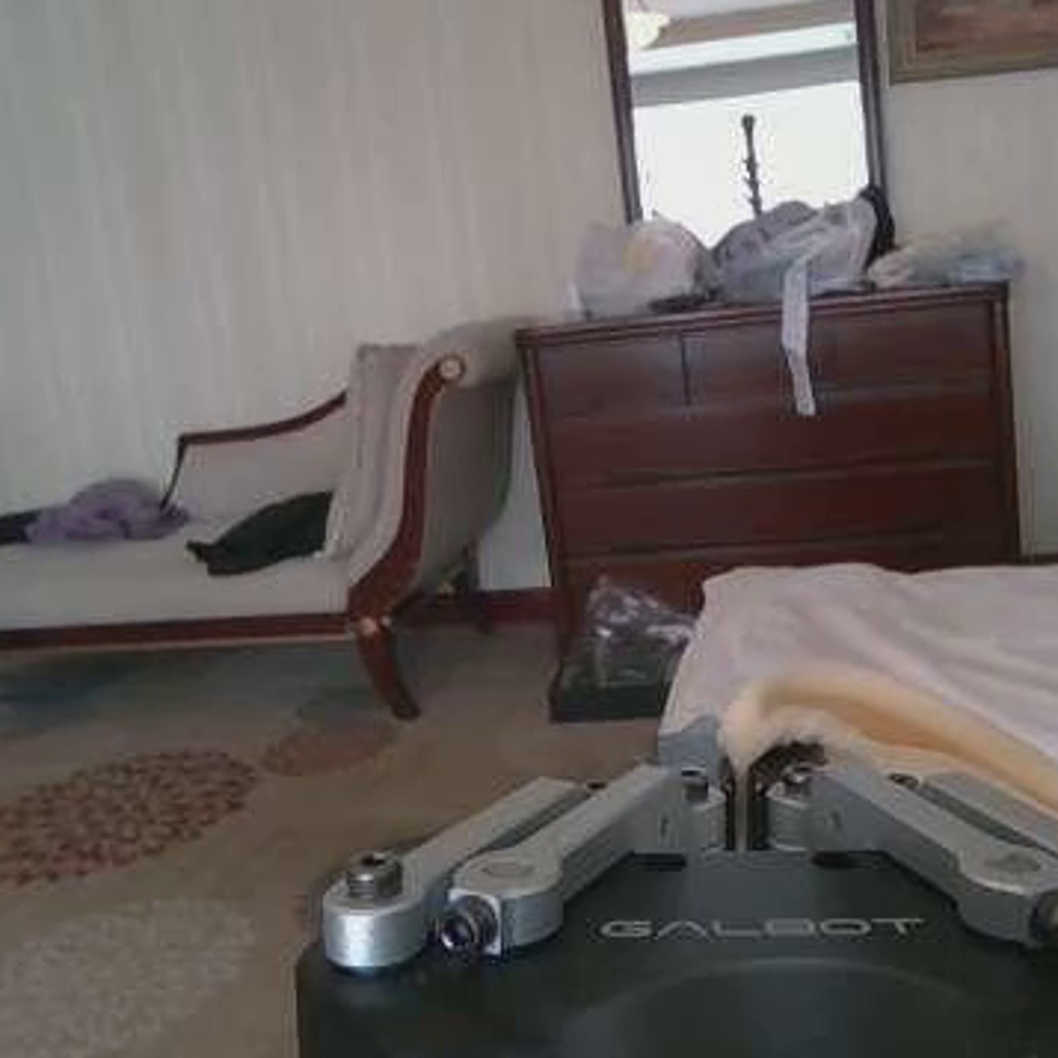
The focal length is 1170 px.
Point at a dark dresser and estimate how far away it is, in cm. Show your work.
Pixel: (689, 475)
Edges: (539, 488), (1012, 423)
Size in pixels = sqrt((1012 - 539)^2 + (488 - 423)^2) = 477 px
Actual size ≈ 115.3 cm
Depth = focal length * actual size / size in pixels = 1170 * 115.3 / 477 = 282.8 cm
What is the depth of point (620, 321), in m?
2.807
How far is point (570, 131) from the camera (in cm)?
322.2
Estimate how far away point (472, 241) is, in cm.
332.0
